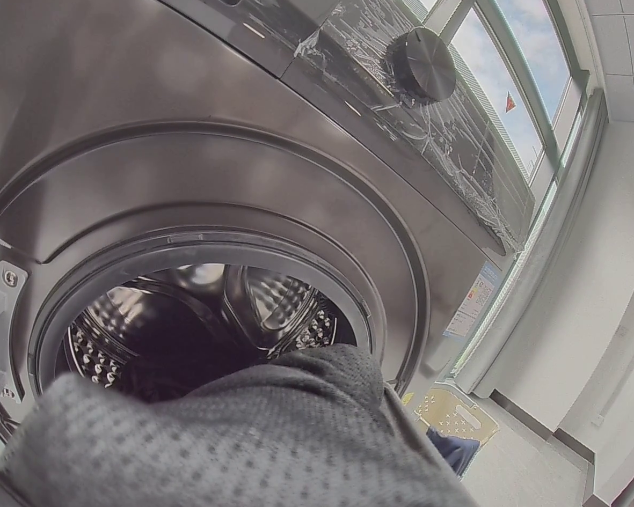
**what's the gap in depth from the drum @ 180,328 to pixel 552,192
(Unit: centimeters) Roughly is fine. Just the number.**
120

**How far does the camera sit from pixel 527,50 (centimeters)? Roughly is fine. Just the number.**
117

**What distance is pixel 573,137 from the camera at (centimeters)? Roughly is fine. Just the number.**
161

